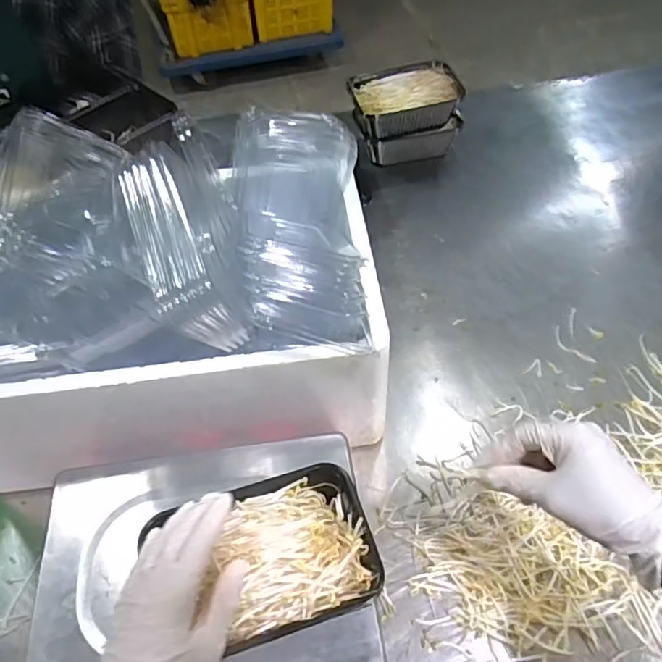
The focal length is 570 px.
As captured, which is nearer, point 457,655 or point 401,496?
point 457,655

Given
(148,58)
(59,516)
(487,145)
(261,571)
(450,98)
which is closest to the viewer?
(261,571)

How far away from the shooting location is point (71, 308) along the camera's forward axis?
531mm

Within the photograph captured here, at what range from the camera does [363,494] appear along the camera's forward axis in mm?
658

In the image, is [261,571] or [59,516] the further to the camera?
[59,516]

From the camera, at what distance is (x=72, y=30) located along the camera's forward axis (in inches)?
38.09

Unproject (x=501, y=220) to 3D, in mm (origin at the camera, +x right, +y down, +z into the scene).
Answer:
(282, -183, 936)

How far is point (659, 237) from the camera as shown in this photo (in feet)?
2.906

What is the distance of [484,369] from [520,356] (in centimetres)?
5.3

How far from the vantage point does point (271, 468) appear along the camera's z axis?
1.877 feet

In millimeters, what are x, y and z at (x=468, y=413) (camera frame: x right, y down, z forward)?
(174, 105, 717)

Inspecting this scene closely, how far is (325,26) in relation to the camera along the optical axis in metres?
2.573

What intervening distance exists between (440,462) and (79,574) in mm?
396

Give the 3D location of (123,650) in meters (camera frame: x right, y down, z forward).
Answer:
(-0.129, 0.198, 0.351)

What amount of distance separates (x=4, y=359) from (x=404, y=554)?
443 mm

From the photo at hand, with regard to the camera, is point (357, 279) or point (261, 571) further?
point (357, 279)

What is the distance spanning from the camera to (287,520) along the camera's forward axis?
0.455m

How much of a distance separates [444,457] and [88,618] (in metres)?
0.403

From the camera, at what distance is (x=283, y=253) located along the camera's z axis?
0.569m

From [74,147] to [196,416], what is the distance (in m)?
0.295

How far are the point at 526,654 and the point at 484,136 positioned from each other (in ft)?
2.863

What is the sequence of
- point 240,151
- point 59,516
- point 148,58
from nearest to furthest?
point 59,516 < point 240,151 < point 148,58

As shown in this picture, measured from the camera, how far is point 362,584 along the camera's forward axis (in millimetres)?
443
